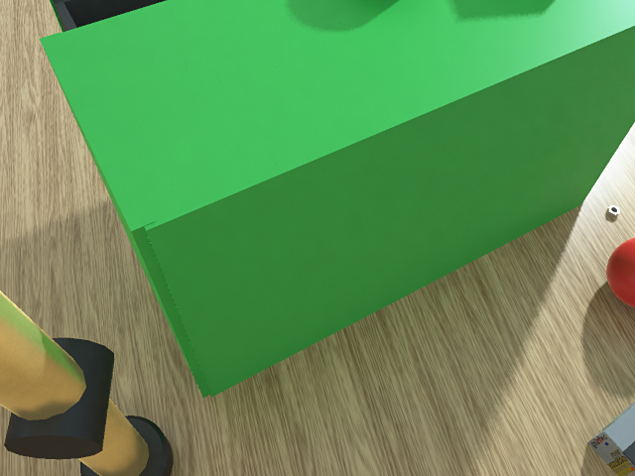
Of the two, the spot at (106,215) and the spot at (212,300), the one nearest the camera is the spot at (212,300).
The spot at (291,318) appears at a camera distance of 0.571 metres.
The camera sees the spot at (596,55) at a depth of 0.485 metres.
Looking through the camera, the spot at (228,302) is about 0.484 metres away.
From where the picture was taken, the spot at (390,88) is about 0.435 metres away.
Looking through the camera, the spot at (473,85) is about 0.438 metres away.
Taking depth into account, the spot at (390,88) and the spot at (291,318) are 0.244 metres apart.
